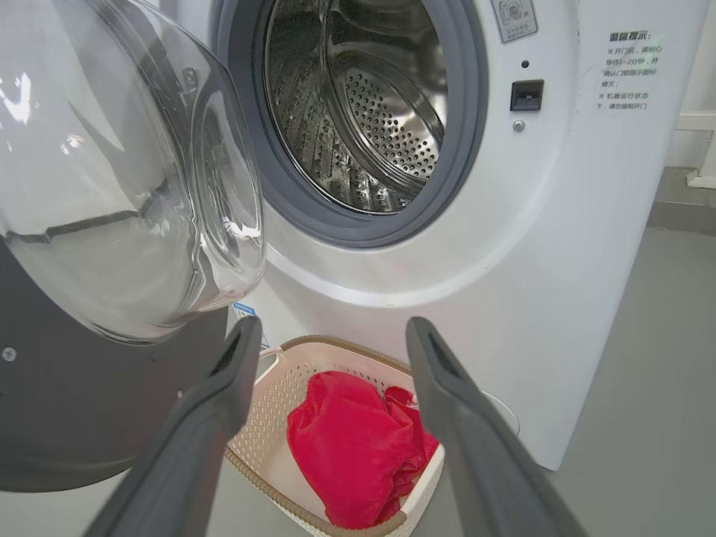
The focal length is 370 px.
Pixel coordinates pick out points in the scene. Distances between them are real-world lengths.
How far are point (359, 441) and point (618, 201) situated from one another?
0.34 m

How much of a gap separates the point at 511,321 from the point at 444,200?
0.462ft

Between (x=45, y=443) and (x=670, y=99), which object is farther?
(x=670, y=99)

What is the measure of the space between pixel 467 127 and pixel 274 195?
0.27 m

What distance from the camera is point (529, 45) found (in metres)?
0.28

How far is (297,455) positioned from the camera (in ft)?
1.50

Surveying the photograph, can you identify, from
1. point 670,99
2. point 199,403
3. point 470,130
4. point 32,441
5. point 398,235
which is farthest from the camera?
point 398,235

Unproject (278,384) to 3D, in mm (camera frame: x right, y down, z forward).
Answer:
(-126, 183, 559)

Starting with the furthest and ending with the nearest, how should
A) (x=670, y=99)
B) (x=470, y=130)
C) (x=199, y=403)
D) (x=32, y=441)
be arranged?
(x=470, y=130) → (x=670, y=99) → (x=32, y=441) → (x=199, y=403)

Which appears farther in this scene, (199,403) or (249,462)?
(249,462)

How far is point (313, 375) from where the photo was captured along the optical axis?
0.55m

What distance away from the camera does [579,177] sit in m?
0.29

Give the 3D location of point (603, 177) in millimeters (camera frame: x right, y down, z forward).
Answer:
(177, -65, 286)

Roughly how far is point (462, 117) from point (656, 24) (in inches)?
5.20

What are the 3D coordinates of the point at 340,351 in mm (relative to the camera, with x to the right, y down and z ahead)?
(-28, 128, 559)

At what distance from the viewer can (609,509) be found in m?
0.44

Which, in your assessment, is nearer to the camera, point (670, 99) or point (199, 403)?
point (199, 403)

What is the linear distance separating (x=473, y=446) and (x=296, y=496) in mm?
498

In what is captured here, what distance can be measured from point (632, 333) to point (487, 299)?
472mm

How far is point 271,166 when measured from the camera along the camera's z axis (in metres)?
0.52

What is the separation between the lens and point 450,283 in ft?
1.37

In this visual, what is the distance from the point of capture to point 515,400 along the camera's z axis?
442 millimetres

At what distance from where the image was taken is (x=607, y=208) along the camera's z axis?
11.59 inches
